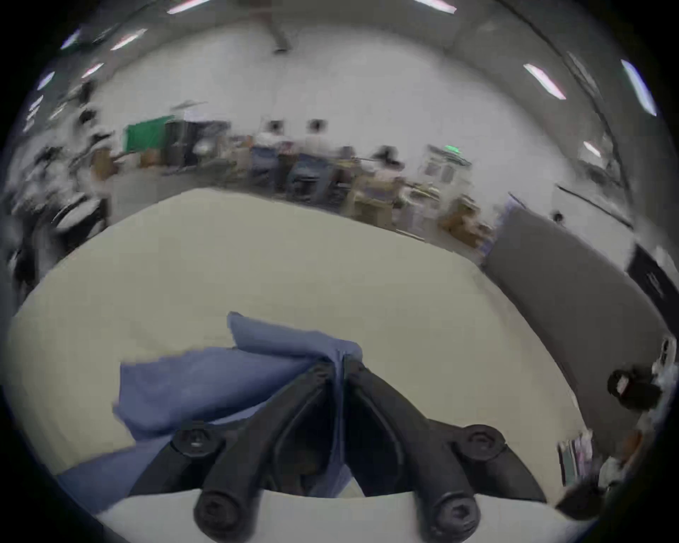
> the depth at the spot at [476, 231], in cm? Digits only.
444.2
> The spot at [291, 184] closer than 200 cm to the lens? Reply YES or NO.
NO.
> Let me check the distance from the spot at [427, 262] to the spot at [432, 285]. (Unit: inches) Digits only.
8.8
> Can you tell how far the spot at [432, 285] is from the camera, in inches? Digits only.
28.8
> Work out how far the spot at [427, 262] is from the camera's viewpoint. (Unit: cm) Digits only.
92.4
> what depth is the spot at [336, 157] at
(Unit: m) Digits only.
3.610
